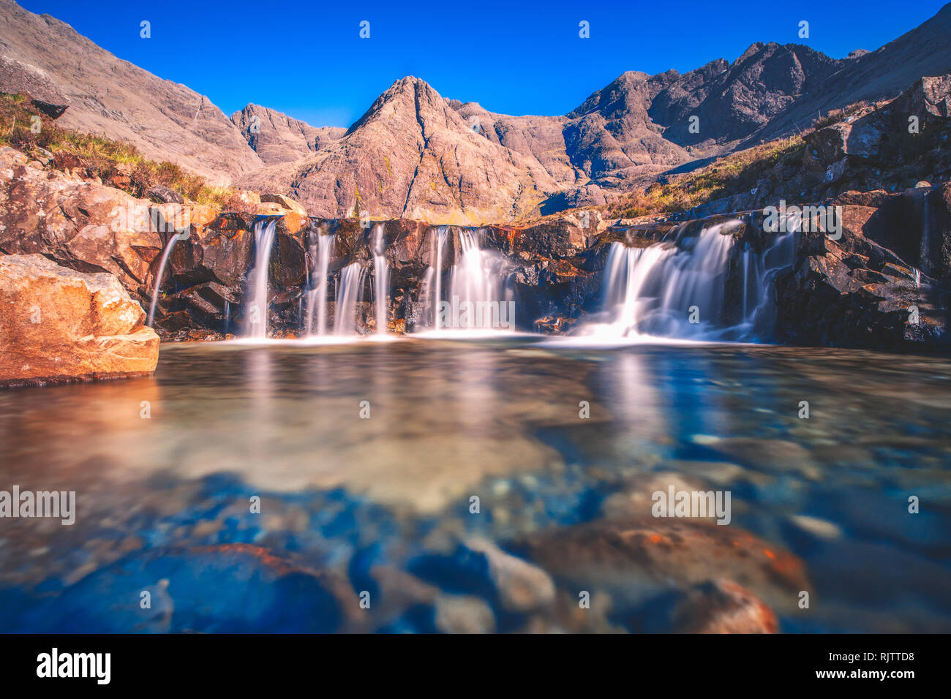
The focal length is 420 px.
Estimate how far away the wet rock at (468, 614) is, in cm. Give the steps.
Edges: (434, 614), (493, 614)
Actual span ≈ 26.1 cm
Span in pixels = 493 - 434 = 59 px
Distance = focal length × actual span / span in pixels = 420 × 26.1 / 59 = 185.8 cm
